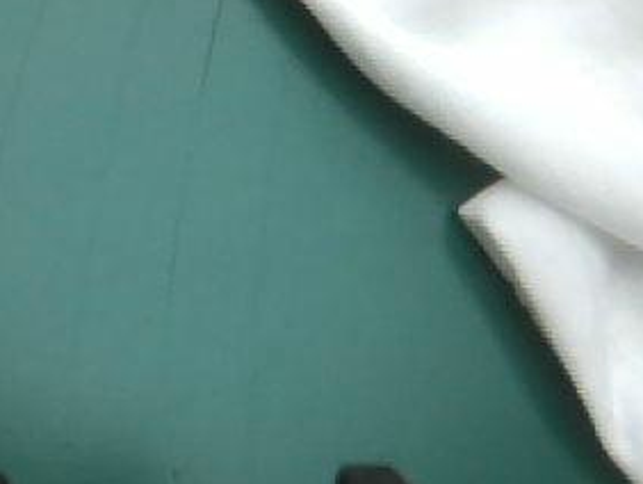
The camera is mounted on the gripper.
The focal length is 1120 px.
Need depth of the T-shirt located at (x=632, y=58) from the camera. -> ~0.22 metres.
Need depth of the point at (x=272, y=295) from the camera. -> ~0.20 metres.
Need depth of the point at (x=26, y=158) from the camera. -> ~0.19 metres.
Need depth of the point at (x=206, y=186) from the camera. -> ~0.20 metres.
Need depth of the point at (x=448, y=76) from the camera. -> ~0.20 metres.
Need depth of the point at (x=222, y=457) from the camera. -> ~0.19 metres.
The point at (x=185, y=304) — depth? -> ~0.19 metres.
